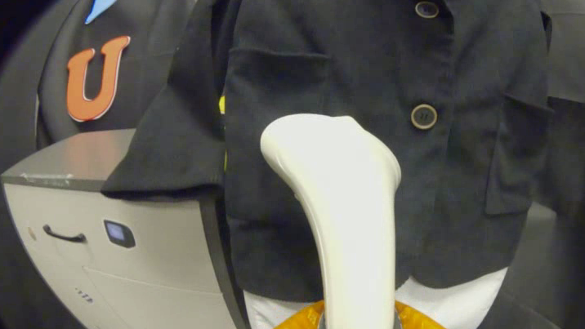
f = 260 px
Is point <426, 37> less than 12 centimeters away from where the picture was taken? Nope
Is the white undershirt near <453, 308> less than 10 centimeters away from where the picture was taken? Nope
Is point <414, 143> less than 10 centimeters away from where the picture was taken? Nope
Is point <552, 293> less than 20 centimeters away from where the picture was taken? Nope
Is point <449, 279> less than 10 centimeters away from where the picture was taken? Nope
